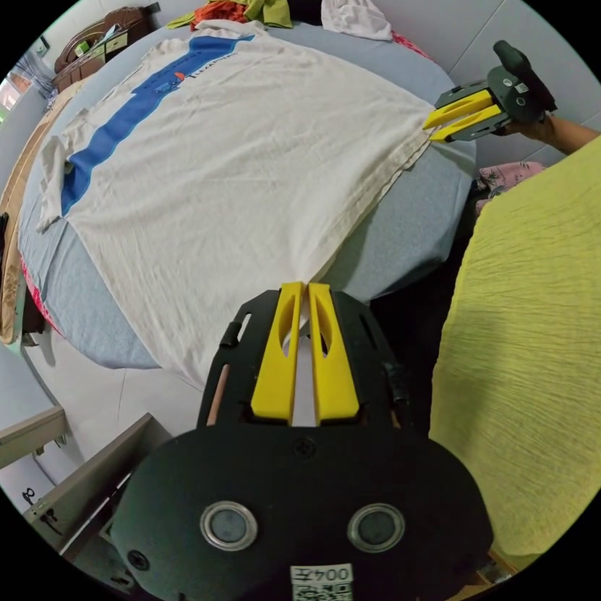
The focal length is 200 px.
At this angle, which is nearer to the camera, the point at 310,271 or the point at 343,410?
the point at 343,410

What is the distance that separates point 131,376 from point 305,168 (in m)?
1.454

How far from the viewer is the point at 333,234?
0.212m

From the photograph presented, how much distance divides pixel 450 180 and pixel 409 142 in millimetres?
86

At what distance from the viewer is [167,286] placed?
0.683 feet

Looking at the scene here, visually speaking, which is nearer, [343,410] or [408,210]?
[343,410]

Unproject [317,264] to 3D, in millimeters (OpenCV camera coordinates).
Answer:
(18, -37, 208)

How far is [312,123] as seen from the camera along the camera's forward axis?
0.215 meters

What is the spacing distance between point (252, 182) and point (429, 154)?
273 mm

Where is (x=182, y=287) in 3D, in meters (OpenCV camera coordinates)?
(-0.133, -0.013, 0.209)

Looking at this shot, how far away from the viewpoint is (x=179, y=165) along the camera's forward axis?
0.208 m

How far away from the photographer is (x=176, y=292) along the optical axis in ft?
0.685

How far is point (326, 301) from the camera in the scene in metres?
0.110

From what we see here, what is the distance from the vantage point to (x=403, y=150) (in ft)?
0.729

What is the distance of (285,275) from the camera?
0.696 ft

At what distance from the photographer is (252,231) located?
21.3 cm

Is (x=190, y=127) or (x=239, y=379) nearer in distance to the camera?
(x=239, y=379)

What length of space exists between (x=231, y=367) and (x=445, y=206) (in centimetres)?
32.6

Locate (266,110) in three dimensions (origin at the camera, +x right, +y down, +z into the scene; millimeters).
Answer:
(-51, -271, 212)

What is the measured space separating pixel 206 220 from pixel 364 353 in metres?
0.219

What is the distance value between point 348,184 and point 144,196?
269 mm
